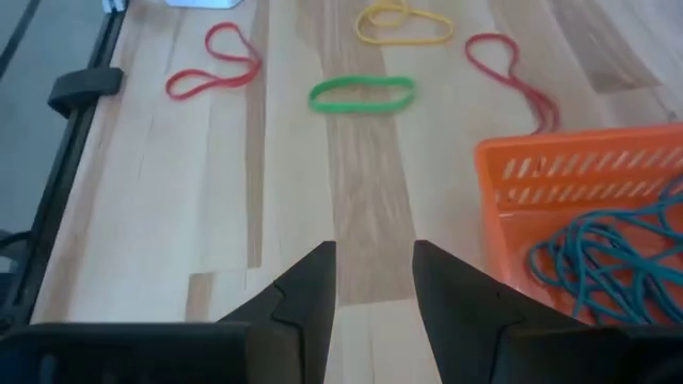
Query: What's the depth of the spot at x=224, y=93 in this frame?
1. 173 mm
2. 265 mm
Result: 2.
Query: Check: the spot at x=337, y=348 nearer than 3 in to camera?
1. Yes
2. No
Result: 2.
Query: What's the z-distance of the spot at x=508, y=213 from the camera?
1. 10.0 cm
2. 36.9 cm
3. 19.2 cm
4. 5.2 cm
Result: 3.
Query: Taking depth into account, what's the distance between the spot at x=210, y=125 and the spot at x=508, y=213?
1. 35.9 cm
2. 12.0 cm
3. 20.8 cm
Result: 3.
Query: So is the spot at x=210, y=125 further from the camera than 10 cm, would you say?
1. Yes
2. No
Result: 1.
